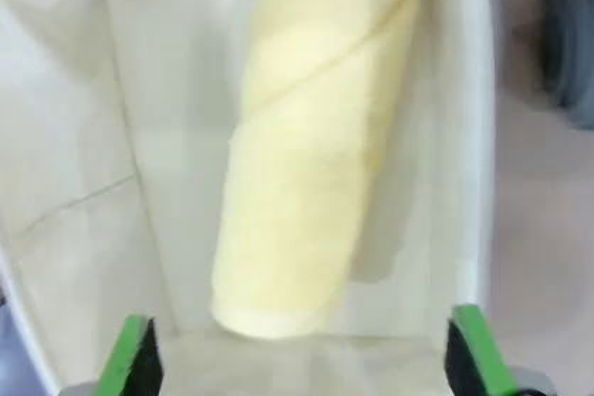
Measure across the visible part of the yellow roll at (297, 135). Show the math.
Physical size ≈ 7.2 cm
Opposite edges: (237, 126), (383, 149)
Apparent size = sqrt((383 - 237)^2 + (149 - 126)^2) = 148 px
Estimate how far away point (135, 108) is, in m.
0.324
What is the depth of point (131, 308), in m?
0.334
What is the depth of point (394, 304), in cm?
33.8
